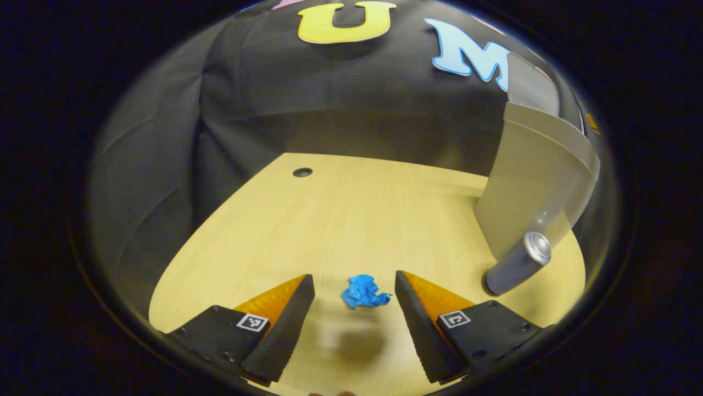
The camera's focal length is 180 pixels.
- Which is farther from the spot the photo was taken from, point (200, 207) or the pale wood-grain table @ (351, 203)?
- Point (200, 207)
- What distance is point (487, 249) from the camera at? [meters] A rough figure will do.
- 0.28 meters
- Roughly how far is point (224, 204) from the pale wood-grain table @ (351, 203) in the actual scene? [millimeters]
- 323 millimeters
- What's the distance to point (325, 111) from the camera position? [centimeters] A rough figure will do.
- 51 centimeters
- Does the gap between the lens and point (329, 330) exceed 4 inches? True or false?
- True
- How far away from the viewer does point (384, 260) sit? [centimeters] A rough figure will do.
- 27 centimeters
